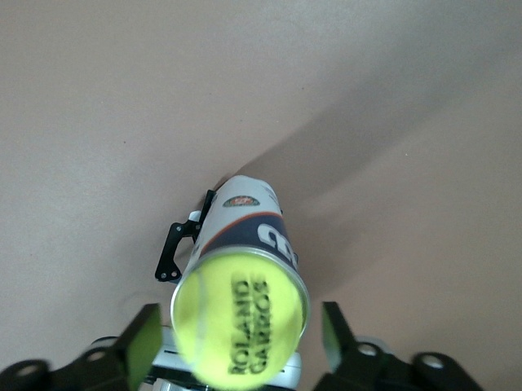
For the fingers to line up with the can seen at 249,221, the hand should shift 0.003 meters right.
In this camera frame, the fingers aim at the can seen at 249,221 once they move up.
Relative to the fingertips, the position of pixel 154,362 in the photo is lower.
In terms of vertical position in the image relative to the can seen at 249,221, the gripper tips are further down.
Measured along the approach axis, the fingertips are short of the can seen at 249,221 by 0.025 meters.
